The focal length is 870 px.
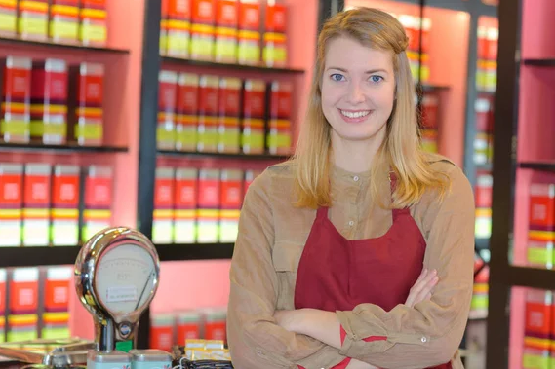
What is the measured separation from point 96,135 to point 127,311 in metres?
2.11

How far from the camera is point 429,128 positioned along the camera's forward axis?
507 centimetres

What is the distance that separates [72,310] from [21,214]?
516 mm

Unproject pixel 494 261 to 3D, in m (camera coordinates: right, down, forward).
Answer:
(0.98, 0.35, 3.94)

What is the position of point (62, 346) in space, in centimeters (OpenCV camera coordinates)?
(-51, 38, 205)

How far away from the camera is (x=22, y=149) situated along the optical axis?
373cm

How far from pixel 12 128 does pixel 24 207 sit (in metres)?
0.35

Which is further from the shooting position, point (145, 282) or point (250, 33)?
point (250, 33)

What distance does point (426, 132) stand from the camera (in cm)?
506

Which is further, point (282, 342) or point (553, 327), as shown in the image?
point (553, 327)

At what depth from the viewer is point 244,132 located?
4.41 metres

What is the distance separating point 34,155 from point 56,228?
15.3 inches

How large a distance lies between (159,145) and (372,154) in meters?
2.40

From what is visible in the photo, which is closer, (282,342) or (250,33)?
(282,342)

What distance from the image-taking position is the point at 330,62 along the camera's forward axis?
185 cm

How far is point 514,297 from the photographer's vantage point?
155 inches

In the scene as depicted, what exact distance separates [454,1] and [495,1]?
0.34 metres

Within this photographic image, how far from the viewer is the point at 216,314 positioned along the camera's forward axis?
4.32m

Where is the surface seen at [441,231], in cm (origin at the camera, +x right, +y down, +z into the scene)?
(33, 10, 177)

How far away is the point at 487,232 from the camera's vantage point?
5.14 meters

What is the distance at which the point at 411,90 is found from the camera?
1.91 metres
